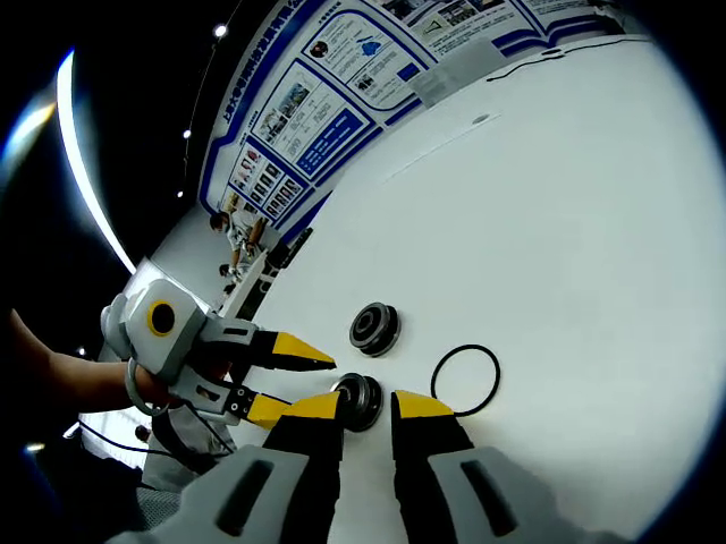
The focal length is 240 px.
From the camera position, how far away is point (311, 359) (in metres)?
0.161

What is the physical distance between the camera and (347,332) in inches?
9.45

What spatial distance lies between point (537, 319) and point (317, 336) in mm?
240

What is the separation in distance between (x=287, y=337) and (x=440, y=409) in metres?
0.123

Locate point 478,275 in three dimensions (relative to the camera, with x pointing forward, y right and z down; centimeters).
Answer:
(15.9, 7.9, -0.3)

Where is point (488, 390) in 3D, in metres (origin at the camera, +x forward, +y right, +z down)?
(0.106, 0.063, 0.058)

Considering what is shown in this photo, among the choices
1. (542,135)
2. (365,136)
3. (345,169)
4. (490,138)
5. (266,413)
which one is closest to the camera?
(266,413)

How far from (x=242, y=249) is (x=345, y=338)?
2294 mm

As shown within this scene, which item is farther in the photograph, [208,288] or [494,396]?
[208,288]

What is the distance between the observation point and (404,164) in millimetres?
469

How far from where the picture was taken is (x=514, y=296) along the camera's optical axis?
127mm

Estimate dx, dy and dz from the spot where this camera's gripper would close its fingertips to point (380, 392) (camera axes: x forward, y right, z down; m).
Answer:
(0.029, 0.005, 0.016)

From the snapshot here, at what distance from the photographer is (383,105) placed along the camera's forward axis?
5.576ft

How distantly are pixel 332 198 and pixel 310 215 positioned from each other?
245.7 centimetres

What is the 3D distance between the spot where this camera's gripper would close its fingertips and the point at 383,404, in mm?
36

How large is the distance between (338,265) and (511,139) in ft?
1.029

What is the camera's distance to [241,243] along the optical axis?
212.8 cm

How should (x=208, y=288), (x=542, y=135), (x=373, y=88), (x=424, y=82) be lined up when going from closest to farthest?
(x=542, y=135)
(x=424, y=82)
(x=373, y=88)
(x=208, y=288)

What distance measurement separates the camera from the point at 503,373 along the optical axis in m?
0.105

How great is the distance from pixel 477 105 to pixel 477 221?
434 mm

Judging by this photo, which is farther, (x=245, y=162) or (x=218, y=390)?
(x=245, y=162)

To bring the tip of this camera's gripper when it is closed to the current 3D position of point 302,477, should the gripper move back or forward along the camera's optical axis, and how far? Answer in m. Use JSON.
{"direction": "back", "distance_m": 0.080}

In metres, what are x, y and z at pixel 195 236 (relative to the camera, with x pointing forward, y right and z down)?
(3.584, -3.184, -0.824)

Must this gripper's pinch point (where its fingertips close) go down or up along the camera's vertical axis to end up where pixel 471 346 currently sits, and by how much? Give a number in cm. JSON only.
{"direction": "up", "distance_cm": 2.3}

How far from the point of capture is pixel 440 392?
0.417ft

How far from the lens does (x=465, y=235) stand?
0.644 ft

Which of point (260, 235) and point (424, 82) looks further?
point (260, 235)
